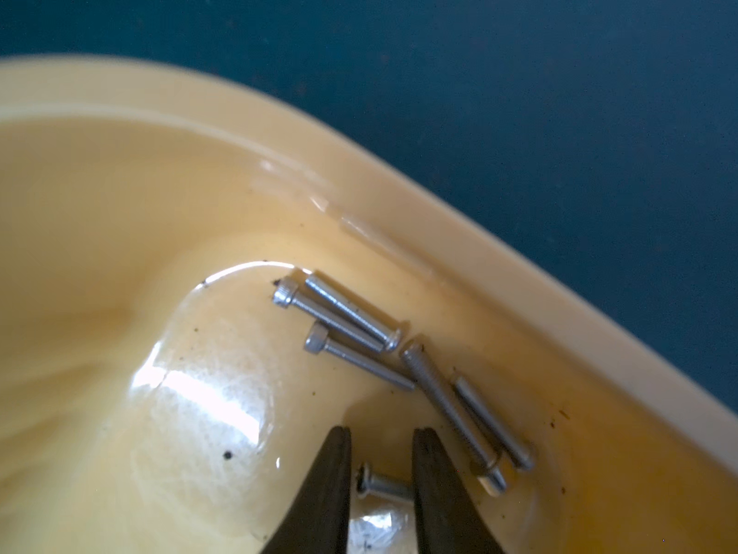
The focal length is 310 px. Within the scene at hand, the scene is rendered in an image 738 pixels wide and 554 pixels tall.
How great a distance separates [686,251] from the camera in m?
0.110

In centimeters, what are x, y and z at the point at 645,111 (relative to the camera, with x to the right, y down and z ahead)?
(9.7, -5.4, 10.9)

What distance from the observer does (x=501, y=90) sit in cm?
10.5

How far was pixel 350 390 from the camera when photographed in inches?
3.92

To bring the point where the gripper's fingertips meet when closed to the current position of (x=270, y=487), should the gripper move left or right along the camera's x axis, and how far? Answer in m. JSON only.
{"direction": "left", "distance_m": 0.031}

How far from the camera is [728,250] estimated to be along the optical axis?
11.2cm

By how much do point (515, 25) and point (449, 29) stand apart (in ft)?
0.077

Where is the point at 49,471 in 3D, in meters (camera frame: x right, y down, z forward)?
(-0.090, 0.051, 0.087)

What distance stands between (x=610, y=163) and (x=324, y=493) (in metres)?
0.130

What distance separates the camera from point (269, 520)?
99mm

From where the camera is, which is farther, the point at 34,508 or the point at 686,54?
the point at 686,54

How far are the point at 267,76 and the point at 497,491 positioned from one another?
14.5cm

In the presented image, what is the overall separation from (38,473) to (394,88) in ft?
0.486

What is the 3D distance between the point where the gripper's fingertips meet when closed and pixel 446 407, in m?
0.027

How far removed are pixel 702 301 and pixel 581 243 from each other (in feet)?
0.163

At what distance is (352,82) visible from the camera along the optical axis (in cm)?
10.1

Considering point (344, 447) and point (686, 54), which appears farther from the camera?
point (686, 54)

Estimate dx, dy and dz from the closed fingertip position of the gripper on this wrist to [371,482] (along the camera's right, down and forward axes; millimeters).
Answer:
(0, 9, 0)

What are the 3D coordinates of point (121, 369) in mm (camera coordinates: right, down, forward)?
(-74, 26, 92)

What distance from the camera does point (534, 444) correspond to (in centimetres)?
10.7

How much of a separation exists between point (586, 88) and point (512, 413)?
4.22 inches

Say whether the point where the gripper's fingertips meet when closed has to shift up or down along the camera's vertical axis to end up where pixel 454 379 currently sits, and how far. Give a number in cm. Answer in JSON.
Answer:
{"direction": "up", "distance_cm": 1.8}

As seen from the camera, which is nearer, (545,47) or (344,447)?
(344,447)

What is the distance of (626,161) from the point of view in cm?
10.8

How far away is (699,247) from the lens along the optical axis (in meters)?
0.111
